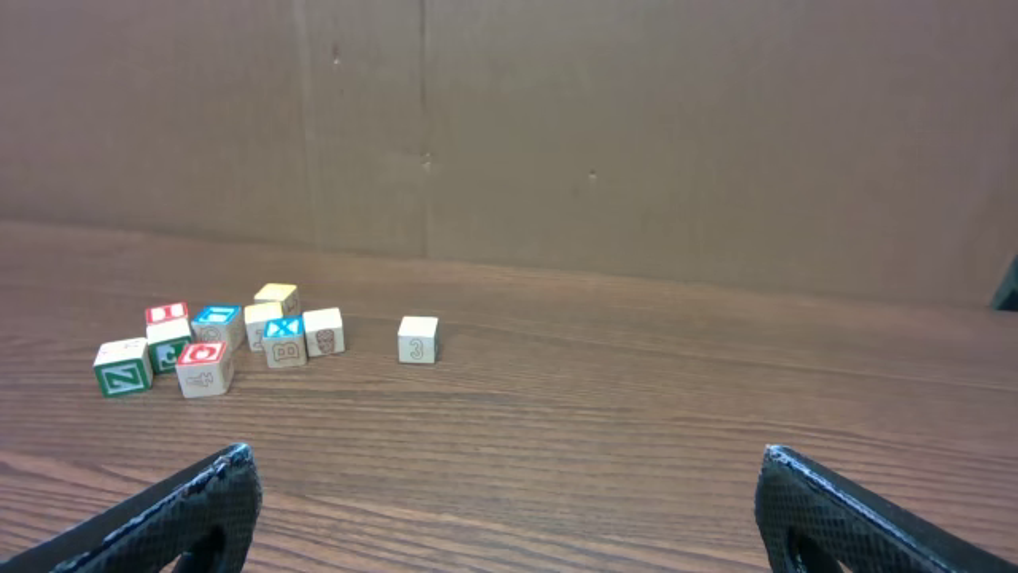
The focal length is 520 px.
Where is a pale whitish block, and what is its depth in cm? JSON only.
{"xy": [419, 327], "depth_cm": 43.7}
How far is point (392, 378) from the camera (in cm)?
42.4
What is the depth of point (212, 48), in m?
0.585
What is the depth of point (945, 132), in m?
0.519
